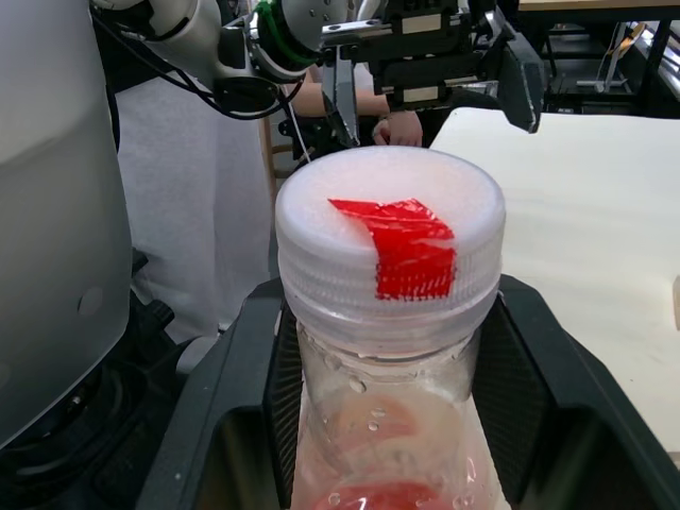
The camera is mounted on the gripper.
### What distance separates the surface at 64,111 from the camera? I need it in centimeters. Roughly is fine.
It's 20 centimeters away.

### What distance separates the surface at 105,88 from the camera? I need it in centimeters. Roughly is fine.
It's 23 centimeters away.

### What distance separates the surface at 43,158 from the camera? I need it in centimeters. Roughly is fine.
It's 20 centimeters away.

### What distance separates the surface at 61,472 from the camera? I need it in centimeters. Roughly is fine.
It's 31 centimeters away.

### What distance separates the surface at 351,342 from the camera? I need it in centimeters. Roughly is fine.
It's 6 centimeters away.

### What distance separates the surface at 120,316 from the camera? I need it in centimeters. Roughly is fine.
It's 32 centimeters away.

